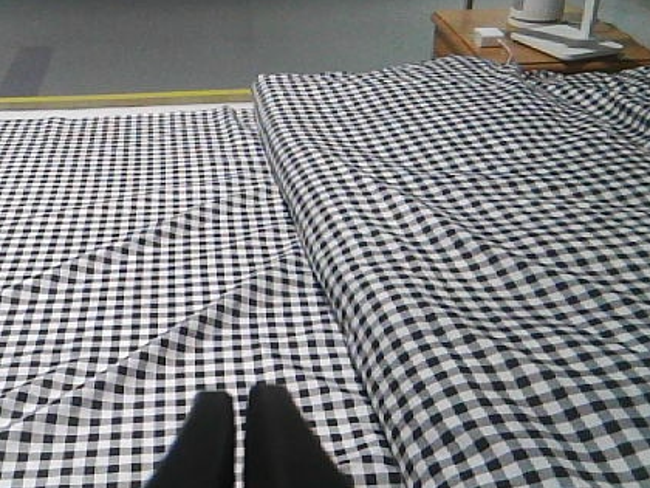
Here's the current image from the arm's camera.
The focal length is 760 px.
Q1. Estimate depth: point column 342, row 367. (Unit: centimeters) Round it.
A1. 82 centimeters

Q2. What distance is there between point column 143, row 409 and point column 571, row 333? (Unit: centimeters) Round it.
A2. 41 centimeters

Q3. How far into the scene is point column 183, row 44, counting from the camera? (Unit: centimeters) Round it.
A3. 371 centimeters

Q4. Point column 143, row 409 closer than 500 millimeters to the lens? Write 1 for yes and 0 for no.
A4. 0

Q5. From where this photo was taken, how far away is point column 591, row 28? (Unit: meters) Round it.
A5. 1.85 meters

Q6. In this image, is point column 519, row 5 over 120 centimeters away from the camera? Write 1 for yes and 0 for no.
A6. 1

